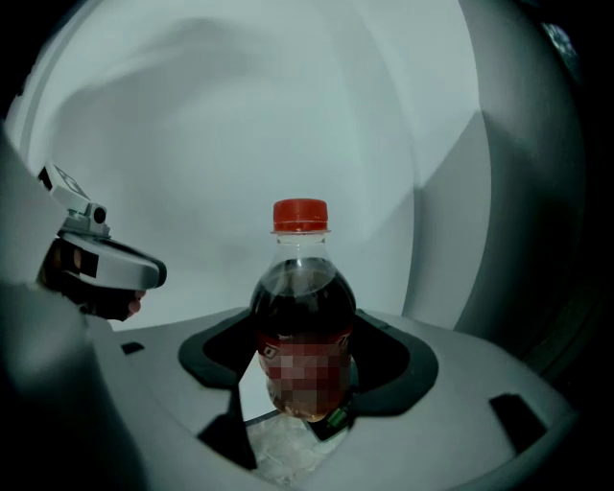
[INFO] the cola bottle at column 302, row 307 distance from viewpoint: 5.9 centimetres.
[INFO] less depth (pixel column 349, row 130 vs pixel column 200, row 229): Pixel column 200, row 229.
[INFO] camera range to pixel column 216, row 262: 25.1 centimetres.
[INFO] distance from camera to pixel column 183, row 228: 21.0 centimetres.
